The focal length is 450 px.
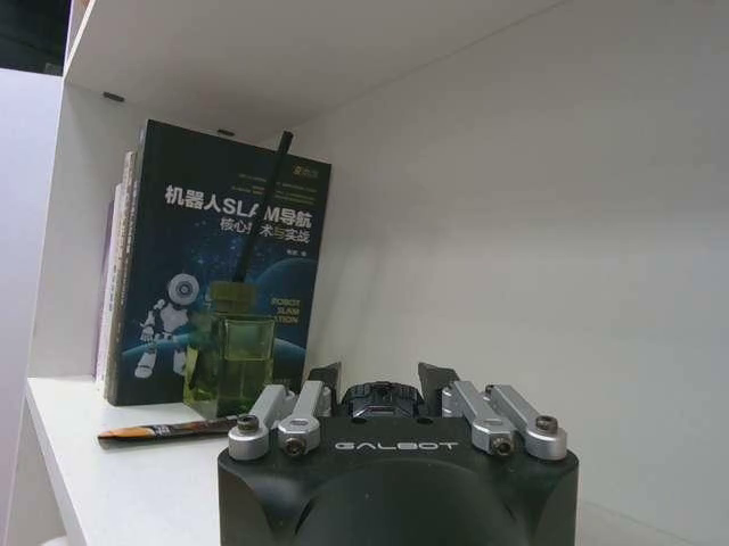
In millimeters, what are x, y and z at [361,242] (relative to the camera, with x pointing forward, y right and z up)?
(441, 2, 33)

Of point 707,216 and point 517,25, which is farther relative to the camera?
point 517,25

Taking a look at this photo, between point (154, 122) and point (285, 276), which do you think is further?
point (285, 276)

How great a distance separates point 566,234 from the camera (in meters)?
0.283

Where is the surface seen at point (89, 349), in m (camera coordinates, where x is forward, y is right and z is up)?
(0.510, -0.311, -0.085)

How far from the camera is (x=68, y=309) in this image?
497 millimetres

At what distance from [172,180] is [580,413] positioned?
37.9cm

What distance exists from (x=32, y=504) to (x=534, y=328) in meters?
0.544

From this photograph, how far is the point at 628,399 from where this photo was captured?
247 mm

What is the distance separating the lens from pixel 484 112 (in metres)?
0.341

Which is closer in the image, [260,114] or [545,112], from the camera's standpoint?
[545,112]

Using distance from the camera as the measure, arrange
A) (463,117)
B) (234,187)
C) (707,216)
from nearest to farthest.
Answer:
(707,216)
(463,117)
(234,187)

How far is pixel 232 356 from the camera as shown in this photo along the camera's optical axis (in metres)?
0.359

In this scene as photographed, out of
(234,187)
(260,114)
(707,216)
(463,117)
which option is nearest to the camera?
(707,216)

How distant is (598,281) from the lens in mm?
266

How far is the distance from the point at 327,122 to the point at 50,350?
399mm

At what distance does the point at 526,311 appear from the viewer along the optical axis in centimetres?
29.9

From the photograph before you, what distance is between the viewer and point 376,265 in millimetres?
421

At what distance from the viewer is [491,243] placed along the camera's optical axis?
326 mm

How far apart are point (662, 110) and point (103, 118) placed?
1.808 feet

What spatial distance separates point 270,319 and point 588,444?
250 mm

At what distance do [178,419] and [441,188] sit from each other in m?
0.288

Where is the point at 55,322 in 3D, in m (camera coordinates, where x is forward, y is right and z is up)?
(0.490, -0.337, -0.052)
